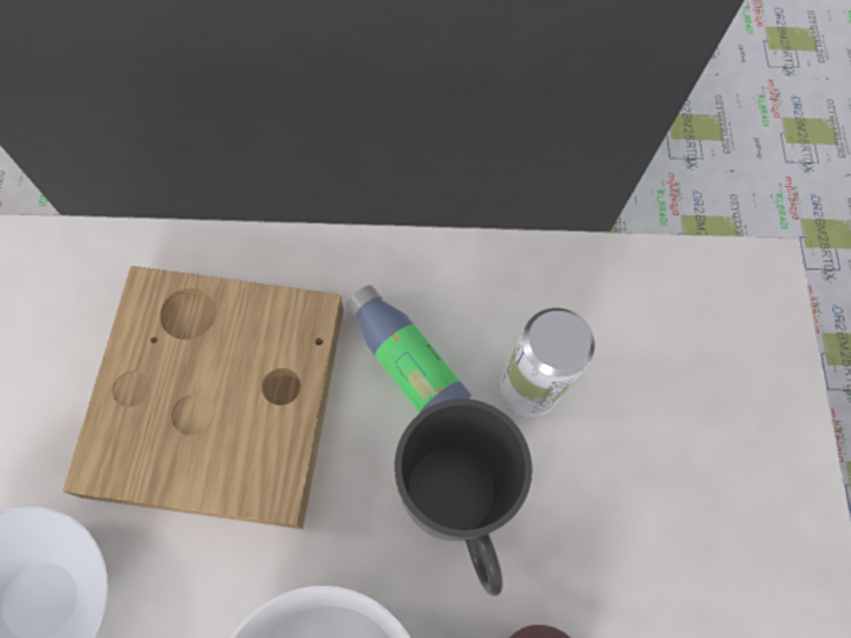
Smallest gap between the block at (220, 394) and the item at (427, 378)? about 0.4 cm
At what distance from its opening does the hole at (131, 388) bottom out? about 0.3 cm
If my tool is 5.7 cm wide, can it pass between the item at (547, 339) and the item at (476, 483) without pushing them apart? nope
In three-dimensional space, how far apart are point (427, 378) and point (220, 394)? about 17.0 cm
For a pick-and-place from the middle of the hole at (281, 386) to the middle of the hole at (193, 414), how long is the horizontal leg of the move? about 7.3 cm
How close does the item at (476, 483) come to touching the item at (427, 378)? about 1.1 cm
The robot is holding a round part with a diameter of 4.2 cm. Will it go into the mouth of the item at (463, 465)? yep
